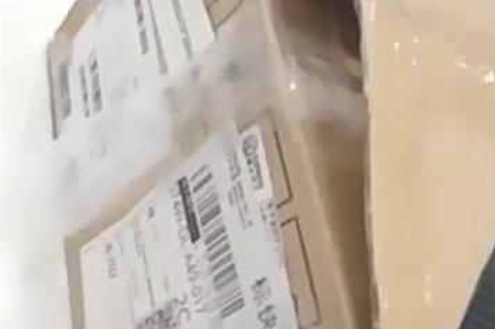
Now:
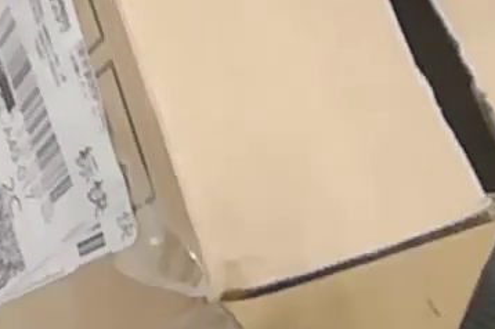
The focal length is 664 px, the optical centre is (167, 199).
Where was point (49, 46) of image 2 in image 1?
[240, 197]
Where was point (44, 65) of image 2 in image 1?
[234, 211]
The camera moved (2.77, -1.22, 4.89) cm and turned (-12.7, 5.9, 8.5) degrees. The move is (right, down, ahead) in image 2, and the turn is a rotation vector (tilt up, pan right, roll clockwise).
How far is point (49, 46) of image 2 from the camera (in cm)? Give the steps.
In image 1: (240, 197)
Lens distortion: small
Without the rotation = (240, 197) rotated by (12.7, -5.9, -8.5) degrees = (160, 42)
Shift in x = 160 - 49 = 111 px
Pixels from centre = 160 - 167 = -7 px
Depth = (focal length * move right - pixels from centre * move ahead) / shift = (664 * 2.77 - (-7) * 4.89) / 111 = (1839.28 - (-34.23)) / 111 = 1873.51 / 111 = 16.9 cm
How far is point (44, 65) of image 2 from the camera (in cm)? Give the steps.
In image 1: (234, 211)
Lens distortion: small
Without the rotation = (234, 211) rotated by (12.7, -5.9, -8.5) degrees = (156, 57)
Shift in x = 156 - 44 = 112 px
Pixels from centre = 156 - 167 = -11 px
Depth = (focal length * move right - pixels from centre * move ahead) / shift = (664 * 2.77 - (-11) * 4.89) / 112 = (1839.28 - (-53.79)) / 112 = 1893.07 / 112 = 16.9 cm
